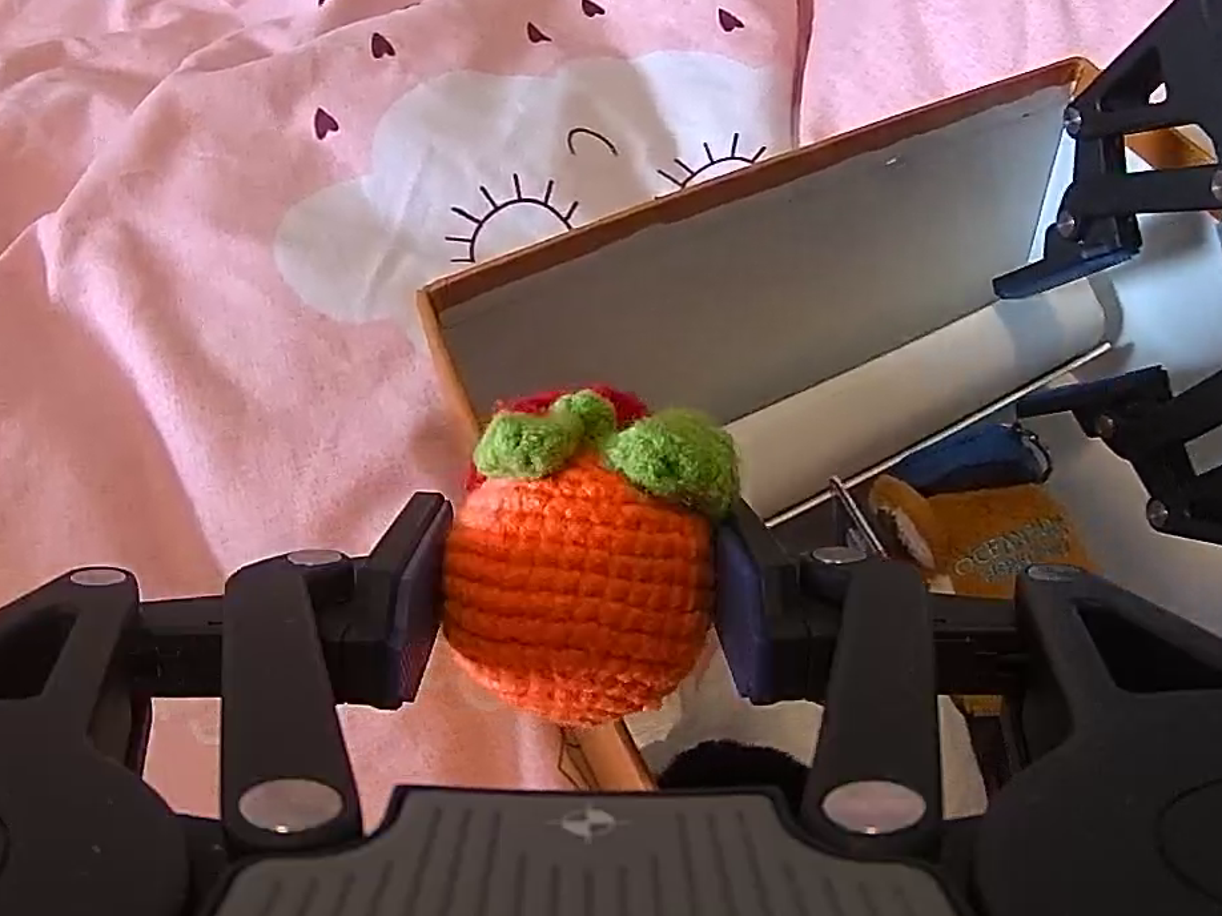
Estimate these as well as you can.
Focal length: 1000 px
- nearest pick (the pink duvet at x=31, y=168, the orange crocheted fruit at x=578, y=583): The orange crocheted fruit.
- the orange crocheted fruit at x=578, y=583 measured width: 1.3 inches.
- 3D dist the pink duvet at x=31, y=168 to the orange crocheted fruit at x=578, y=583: 12.4 inches.
